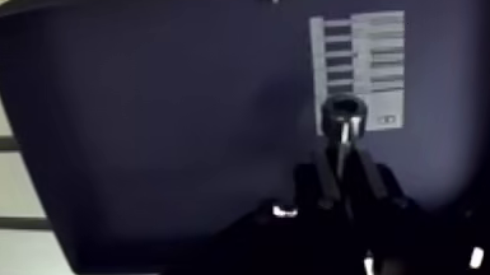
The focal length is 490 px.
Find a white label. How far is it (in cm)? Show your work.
Location: (357, 42)
Edges: (313, 74), (403, 69)
Size in the image = √((403 - 313)² + (74 - 69)²) = 90 px
True size ≈ 3.6 cm
Distance = focal length × true size / size in the image = 490 × 3.6 / 90 = 19.6 cm
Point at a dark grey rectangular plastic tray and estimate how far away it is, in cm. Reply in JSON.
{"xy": [152, 63], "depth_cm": 18.5}
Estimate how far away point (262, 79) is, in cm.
18.8
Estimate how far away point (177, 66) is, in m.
0.186
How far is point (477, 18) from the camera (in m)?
0.174
